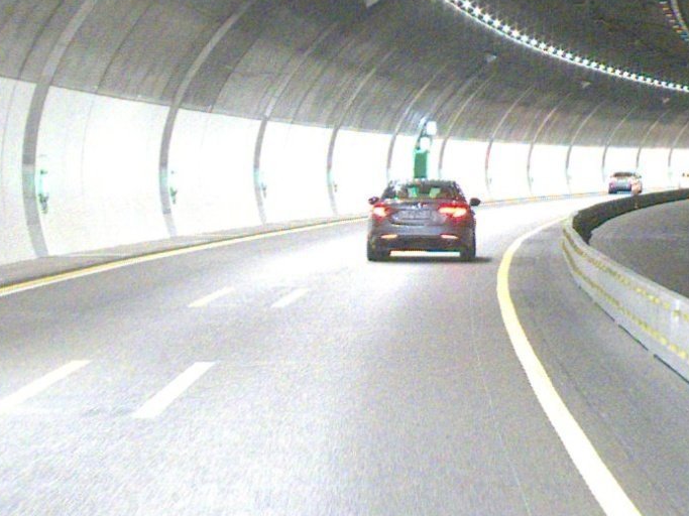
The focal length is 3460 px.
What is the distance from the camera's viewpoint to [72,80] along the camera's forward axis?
5937cm

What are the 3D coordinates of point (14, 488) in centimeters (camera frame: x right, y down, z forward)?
(-155, 108, 1626)

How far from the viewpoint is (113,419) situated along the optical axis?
67.3 feet

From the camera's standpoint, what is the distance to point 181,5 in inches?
2660

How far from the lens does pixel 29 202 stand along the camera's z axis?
56.4 metres

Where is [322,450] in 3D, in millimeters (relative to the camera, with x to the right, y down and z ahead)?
(-119, 1022, 18468)

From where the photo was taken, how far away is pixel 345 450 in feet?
60.8

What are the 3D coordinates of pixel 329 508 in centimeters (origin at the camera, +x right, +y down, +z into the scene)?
(-7, 111, 1534)

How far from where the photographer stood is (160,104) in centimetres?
7268

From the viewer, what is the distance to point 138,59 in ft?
220

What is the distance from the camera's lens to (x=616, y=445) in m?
18.9

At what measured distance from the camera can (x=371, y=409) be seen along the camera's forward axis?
21567mm
